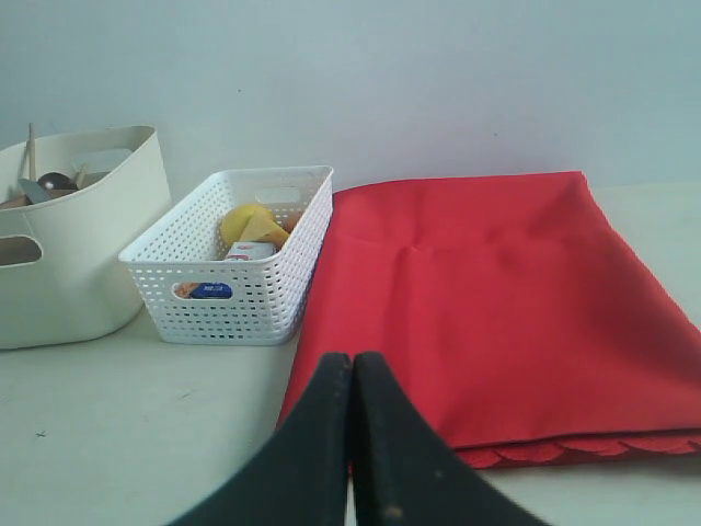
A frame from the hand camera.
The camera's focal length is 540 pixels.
Query: Which sits in front relative to the camera, the spot at (529, 136) or the spot at (558, 478)?
Options: the spot at (558, 478) | the spot at (529, 136)
Result: the spot at (558, 478)
Query: Give the depth of the spot at (369, 399) relative to the camera.
Options: 9.3 cm | 4.3 cm | 20.5 cm
Result: 9.3 cm
Query: Camera distance of the spot at (516, 479)?
Options: 63.5 cm | 32.2 cm
Result: 32.2 cm
Query: Which object has the greater depth, the spot at (49, 132) or the spot at (547, 186)?
Options: the spot at (547, 186) | the spot at (49, 132)
Result: the spot at (49, 132)
Query: Is the spot at (79, 38) out past 100 cm from the camera?
Options: Yes | No
Result: No
Query: The spot at (79, 38) from the spot at (558, 478), distance?
Options: 303.5 cm | 66.8 cm | 142.3 cm | 647.0 cm
Result: 66.8 cm
Query: What is the distance between the spot at (369, 399) and the spot at (516, 479), measured point to point?
Options: 107.9 cm | 214.6 cm | 54.2 cm | 27.3 cm
Result: 27.3 cm
